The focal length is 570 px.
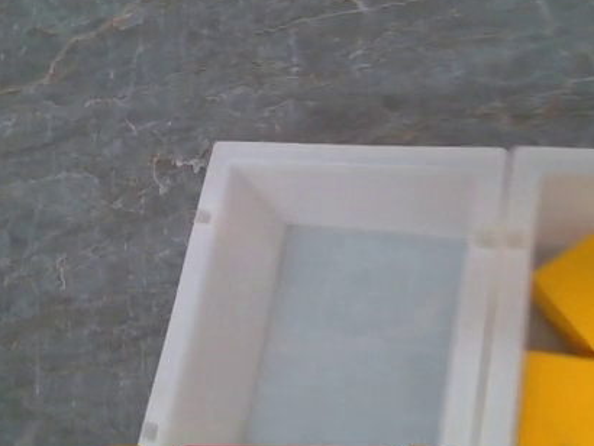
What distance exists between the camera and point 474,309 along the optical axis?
189mm

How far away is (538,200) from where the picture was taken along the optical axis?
196 mm

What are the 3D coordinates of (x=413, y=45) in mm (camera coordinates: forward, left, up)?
(328, -65, 99)

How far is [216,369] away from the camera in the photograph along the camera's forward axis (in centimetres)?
24.6

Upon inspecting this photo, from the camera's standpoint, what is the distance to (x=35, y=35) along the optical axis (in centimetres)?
44.2

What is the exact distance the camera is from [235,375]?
0.867ft

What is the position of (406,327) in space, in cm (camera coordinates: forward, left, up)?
(27.0, -5.2, -5.0)

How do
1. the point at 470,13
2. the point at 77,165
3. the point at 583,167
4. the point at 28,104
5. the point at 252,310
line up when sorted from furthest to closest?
the point at 28,104 → the point at 77,165 → the point at 470,13 → the point at 252,310 → the point at 583,167

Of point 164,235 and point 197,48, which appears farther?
point 197,48

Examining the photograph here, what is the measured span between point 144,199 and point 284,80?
0.369 feet

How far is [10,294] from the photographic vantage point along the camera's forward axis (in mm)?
359

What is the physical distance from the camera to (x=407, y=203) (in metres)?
0.243

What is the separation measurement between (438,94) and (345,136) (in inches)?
2.12

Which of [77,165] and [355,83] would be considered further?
[77,165]

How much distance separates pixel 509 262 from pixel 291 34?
22.5cm

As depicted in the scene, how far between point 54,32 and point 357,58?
0.246 metres

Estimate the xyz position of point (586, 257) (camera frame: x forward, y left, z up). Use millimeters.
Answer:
(224, -113, -14)

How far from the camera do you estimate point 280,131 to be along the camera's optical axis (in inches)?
13.24

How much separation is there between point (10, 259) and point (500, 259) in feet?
1.031

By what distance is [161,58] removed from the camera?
1.273 ft

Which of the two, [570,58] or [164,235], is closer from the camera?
[570,58]

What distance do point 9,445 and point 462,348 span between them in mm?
277

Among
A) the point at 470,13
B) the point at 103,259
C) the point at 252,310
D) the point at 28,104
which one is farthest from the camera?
the point at 28,104
